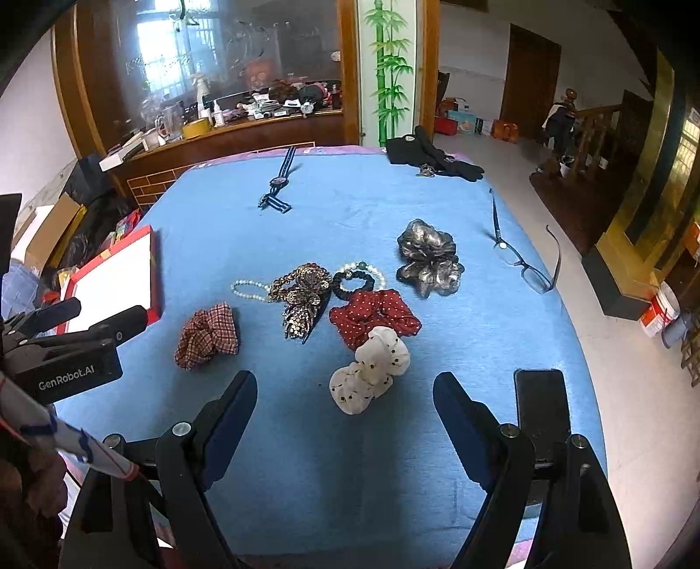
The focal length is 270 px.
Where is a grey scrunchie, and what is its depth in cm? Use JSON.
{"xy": [431, 258], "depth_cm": 34.4}
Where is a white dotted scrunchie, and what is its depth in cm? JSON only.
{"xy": [370, 370], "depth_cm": 22.5}
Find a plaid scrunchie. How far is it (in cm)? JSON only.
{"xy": [208, 335], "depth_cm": 29.3}
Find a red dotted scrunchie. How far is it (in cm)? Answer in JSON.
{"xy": [375, 316], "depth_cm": 30.8}
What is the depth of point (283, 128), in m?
0.756
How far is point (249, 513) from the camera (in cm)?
19.5
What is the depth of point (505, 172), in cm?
230.5
